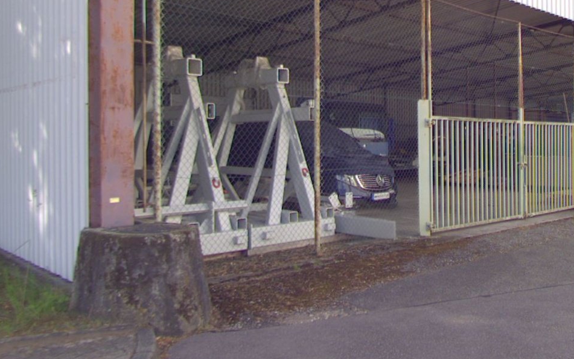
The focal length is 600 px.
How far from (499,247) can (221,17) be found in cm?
1067

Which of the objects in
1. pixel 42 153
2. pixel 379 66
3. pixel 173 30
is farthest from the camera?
pixel 379 66

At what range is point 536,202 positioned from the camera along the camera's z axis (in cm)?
1113

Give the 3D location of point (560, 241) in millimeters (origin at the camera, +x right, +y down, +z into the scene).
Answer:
(4169, 923, 8726)

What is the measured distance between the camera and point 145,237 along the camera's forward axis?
193 inches

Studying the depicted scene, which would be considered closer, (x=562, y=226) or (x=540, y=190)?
(x=562, y=226)

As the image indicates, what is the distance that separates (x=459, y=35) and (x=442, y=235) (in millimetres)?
12682

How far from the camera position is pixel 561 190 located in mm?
11757

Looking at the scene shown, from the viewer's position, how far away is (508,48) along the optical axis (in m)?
22.4

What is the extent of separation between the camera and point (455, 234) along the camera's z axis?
9.19 metres

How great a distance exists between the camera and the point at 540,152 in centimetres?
1120

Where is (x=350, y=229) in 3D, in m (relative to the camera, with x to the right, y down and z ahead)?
(0.95, 0.70, 8.73)

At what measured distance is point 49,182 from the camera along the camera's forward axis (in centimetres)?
701

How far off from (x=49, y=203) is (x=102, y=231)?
223 cm

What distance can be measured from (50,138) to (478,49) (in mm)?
18678

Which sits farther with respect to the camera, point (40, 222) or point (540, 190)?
point (540, 190)

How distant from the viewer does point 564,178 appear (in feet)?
38.7

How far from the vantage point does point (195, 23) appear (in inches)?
666

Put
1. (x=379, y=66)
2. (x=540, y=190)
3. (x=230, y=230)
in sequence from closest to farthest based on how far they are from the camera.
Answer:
(x=230, y=230) → (x=540, y=190) → (x=379, y=66)

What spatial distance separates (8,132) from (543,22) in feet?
51.2

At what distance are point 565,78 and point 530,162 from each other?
2240 centimetres

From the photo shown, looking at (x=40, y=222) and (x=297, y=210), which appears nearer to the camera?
(x=40, y=222)

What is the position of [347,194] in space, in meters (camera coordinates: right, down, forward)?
(0.96, 0.23, 9.34)
